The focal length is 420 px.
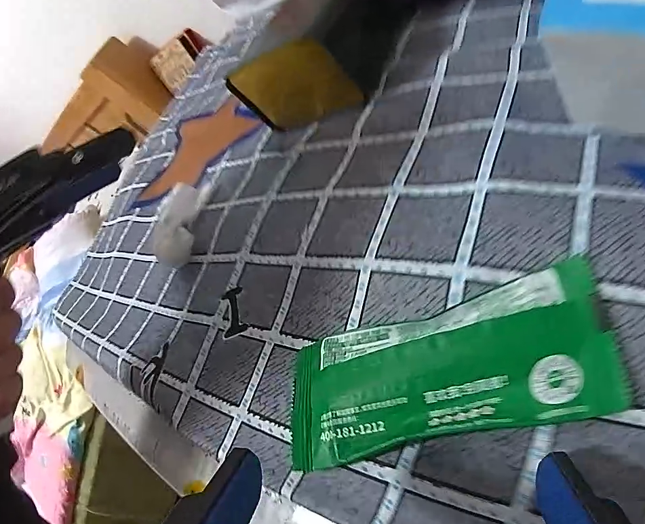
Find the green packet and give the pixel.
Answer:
(458,372)

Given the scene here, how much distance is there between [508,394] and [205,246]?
21.6cm

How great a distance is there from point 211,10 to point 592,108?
0.850 m

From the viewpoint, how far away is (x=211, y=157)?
0.342 meters

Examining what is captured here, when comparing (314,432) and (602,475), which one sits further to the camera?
(314,432)

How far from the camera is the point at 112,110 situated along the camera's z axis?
102.3 cm

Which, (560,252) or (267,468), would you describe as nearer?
(560,252)

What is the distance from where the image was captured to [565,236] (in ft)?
0.429

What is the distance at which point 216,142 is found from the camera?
353 millimetres

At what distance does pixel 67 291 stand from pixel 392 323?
1.390 feet

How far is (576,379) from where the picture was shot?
0.355 ft

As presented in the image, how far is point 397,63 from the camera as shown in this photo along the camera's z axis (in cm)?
25.2

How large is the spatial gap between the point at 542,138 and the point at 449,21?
14.6 cm

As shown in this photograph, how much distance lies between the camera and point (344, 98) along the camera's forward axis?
0.247 m

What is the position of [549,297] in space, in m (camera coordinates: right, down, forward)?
(0.075, 0.010, 0.126)

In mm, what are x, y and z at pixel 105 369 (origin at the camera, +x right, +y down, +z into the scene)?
(-174, 74, 290)

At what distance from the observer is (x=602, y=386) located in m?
0.102

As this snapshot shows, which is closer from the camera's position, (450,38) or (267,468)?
(267,468)
